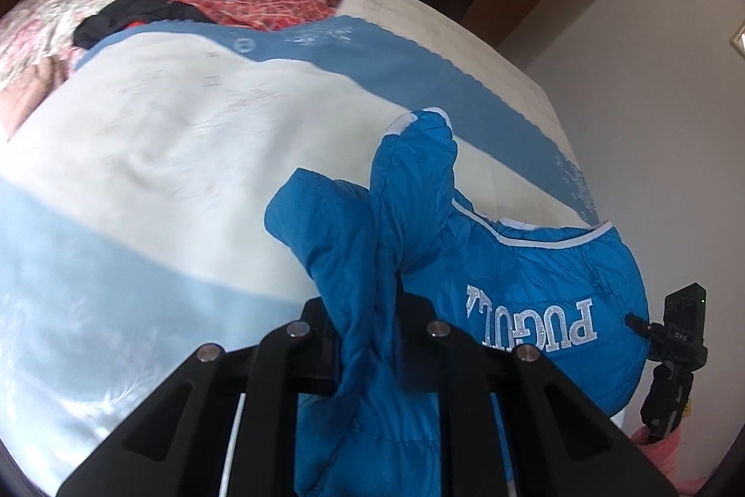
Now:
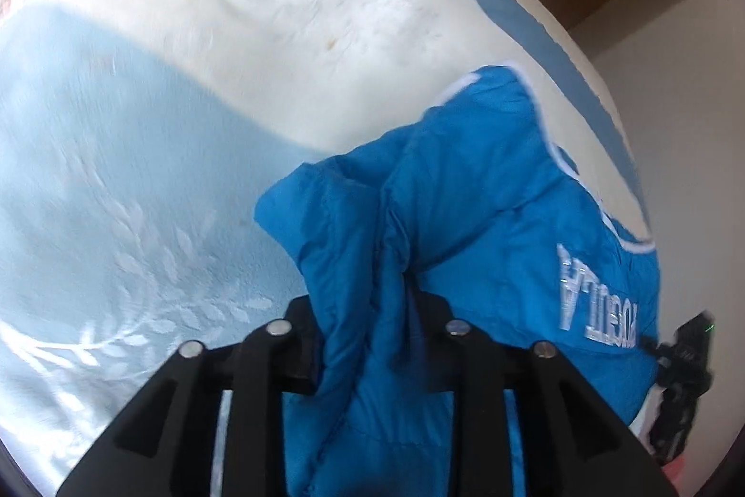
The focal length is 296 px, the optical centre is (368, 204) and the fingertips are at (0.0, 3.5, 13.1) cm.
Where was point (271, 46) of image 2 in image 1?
[170, 205]
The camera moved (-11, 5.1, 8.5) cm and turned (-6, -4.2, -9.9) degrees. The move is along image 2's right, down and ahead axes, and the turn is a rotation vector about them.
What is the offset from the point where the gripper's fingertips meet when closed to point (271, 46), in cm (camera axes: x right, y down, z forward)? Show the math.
Match in image 1: (170, 205)
Lens distortion: too large to triangulate
Depth ≈ 17.2 cm
Right of the camera ≈ -6.6 cm
Down from the camera ≈ -10.7 cm
From the fingertips = (right, down, depth) - fingertips = (-6.6, -10.7, 17.2) - (0.0, 3.5, 13.1) = (-6.6, -14.2, 4.1) cm
If I closed now, would that point be between the fingertips? no
